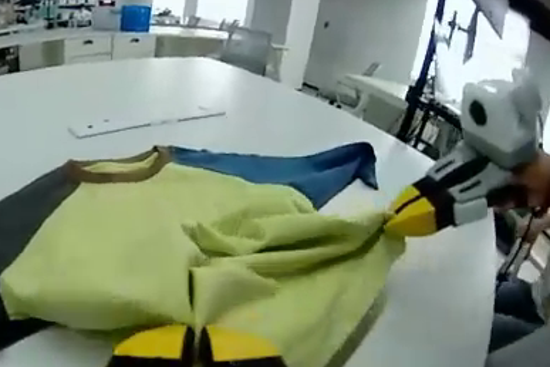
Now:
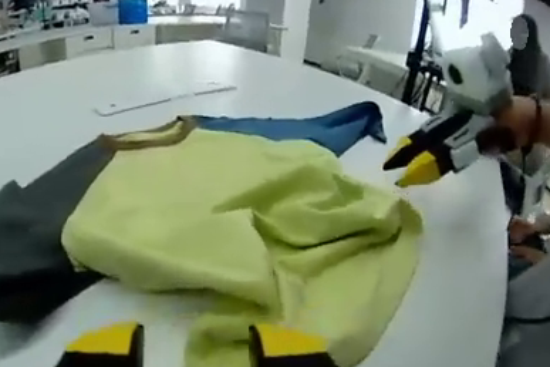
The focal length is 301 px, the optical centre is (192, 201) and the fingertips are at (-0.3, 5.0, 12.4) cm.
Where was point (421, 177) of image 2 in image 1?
[414, 228]
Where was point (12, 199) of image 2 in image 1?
out of view
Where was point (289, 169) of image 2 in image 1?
[263, 218]
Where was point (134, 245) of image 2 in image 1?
[86, 290]
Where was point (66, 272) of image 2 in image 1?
[7, 317]
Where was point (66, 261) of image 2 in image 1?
[3, 308]
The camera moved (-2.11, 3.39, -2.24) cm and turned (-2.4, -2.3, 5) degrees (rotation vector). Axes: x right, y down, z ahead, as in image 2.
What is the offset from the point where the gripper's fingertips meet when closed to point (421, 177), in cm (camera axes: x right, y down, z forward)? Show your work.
Match in image 1: (414, 228)
Lens distortion: too large to triangulate
Estimated depth ~ 23.5 cm
Right of the camera ~ 22.8 cm
Down from the camera ~ -2.4 cm
Offset = (right, down, depth) - fingertips = (22.8, -2.4, 23.5) - (-0.3, 5.0, 12.4) = (23.1, -7.4, 11.1) cm
Would closing now pinch that exact spot? no
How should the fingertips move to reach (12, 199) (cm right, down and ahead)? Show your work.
Match in image 1: out of view, so can't triangulate
Estimated depth ~ 24.6 cm
Right of the camera ~ -16.9 cm
Down from the camera ~ -0.1 cm
Offset = (right, down, depth) - fingertips = (-16.9, -0.1, 24.6) - (-0.3, 5.0, 12.4) = (-16.6, -5.1, 12.2) cm
Would closing now pinch that exact spot? no
